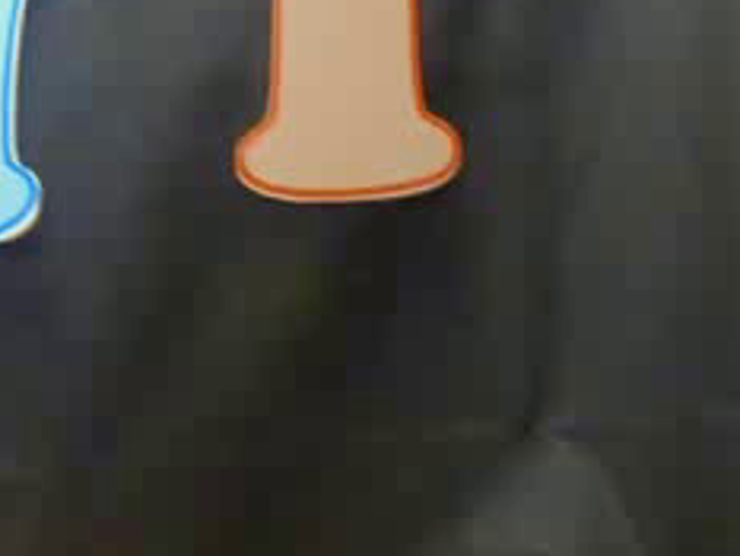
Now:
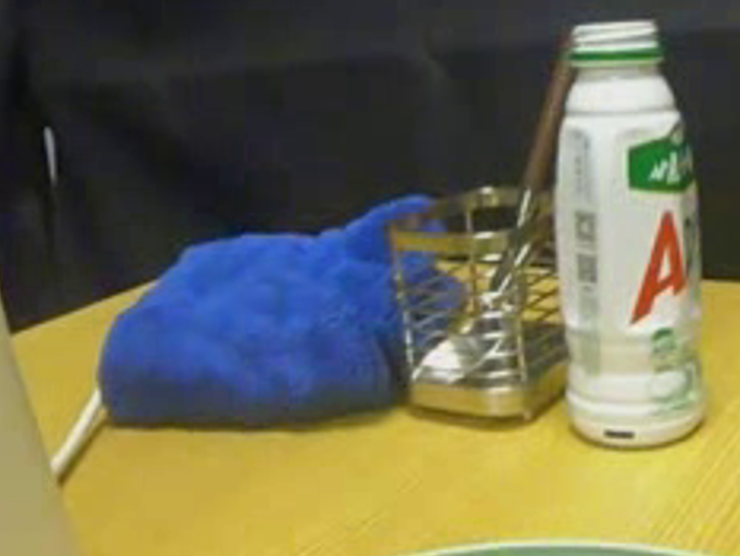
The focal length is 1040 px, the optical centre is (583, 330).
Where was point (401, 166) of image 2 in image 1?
hidden
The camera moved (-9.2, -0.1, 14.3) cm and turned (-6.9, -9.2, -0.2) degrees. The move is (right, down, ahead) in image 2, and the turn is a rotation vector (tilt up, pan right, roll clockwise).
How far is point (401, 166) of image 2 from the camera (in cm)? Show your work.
Same point in image 1: hidden, so can't triangulate
Depth ≈ 85.7 cm
